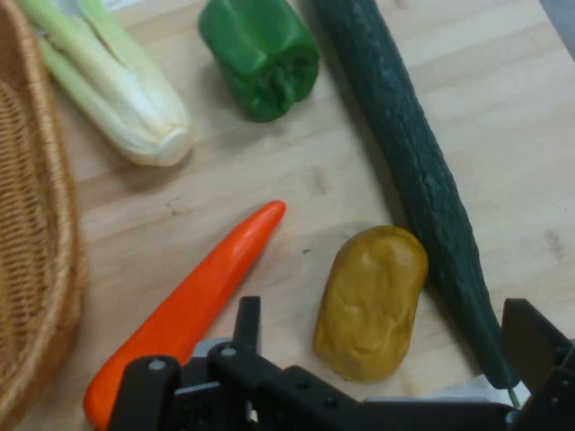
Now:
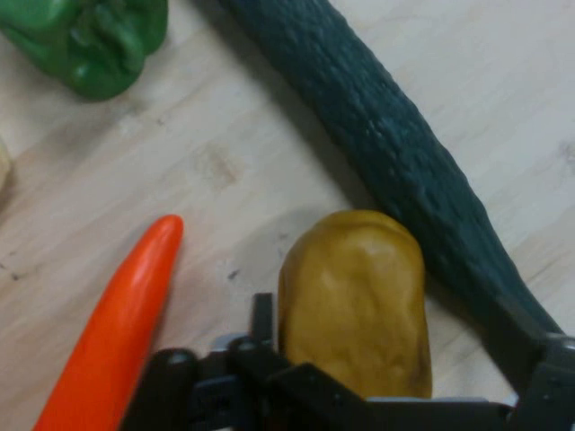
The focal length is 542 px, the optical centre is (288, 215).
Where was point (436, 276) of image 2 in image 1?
[436, 286]
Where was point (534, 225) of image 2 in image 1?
[513, 277]
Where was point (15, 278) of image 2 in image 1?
[174, 214]
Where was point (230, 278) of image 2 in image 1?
[304, 253]
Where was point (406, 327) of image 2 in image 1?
[404, 298]
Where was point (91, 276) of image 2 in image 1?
[220, 225]
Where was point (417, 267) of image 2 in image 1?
[422, 268]
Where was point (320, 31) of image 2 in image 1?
[405, 116]
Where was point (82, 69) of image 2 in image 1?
[257, 100]
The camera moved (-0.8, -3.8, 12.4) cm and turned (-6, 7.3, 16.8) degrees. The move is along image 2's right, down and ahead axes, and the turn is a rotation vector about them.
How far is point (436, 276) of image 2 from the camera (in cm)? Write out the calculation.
Match in image 1: (436, 286)
Lens distortion: small
Corrected for the turn = (436, 286) rotated by (6, -7.3, -16.8) degrees = (370, 194)
Disparity in y = 194 - 276 = -82 px
Pixels from centre = 194 - 215 = -21 px
Depth = (focal length * move down - pixels from centre * move ahead) / disparity = (542 * (-3.8) - (-21) * 12.4) / (-82) = (-2059.6 - (-260.4)) / (-82) = -1799.2 / (-82) = 21.9 cm
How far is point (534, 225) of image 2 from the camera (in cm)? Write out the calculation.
Match in image 1: (513, 277)
Lens distortion: small
Corrected for the turn = (513, 277) rotated by (6, -7.3, -16.8) degrees = (436, 164)
Disparity in x = 436 - 534 = -98 px
Pixels from centre = 436 - 288 = 148 px
Depth = (focal length * move right - pixels from centre * move ahead) / disparity = (542 * (-0.8) - 148 * 12.4) / (-98) = (-433.6 - 1835.2) / (-98) = -2268.8 / (-98) = 23.2 cm
